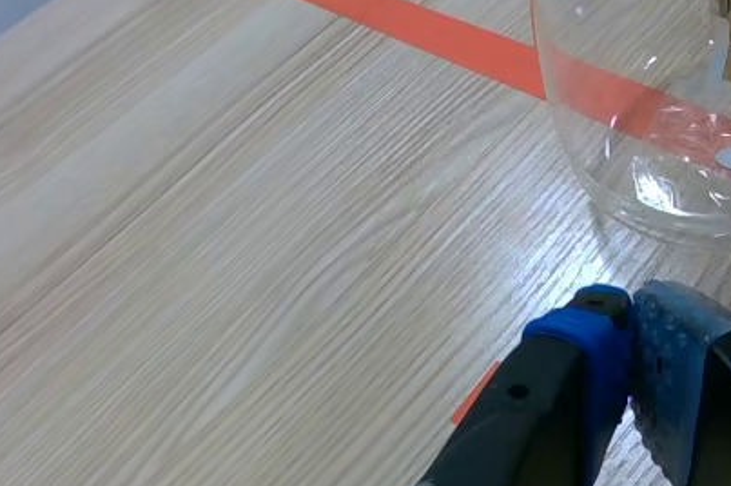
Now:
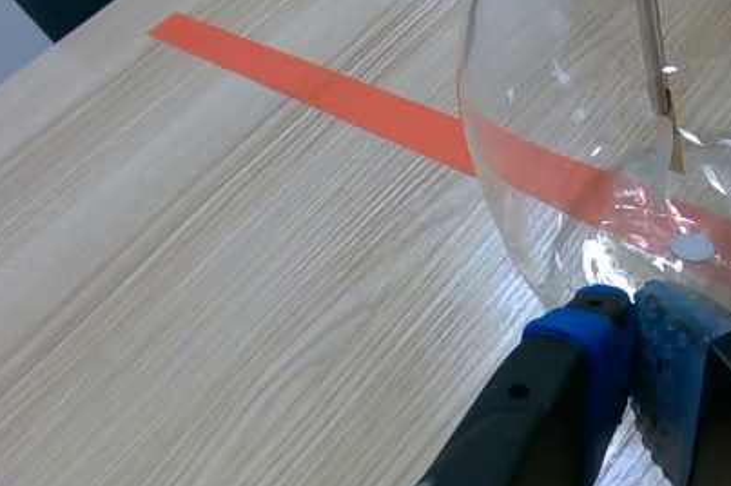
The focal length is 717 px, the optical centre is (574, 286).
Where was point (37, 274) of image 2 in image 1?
[92, 174]
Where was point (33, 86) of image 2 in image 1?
[84, 1]
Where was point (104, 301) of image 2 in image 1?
[158, 199]
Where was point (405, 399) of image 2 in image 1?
[453, 291]
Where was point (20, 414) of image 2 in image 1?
[80, 298]
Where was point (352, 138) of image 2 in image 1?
[402, 54]
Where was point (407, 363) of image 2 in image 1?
[455, 258]
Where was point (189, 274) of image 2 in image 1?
[242, 176]
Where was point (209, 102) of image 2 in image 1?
[260, 18]
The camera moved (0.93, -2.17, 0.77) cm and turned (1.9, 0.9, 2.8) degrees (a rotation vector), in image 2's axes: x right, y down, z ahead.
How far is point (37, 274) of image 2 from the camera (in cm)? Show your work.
Match in image 1: (92, 174)
Lens distortion: too large to triangulate
Depth ≈ 27.5 cm
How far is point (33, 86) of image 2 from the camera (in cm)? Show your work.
Match in image 1: (84, 1)
Lens distortion: too large to triangulate
Depth ≈ 37.0 cm
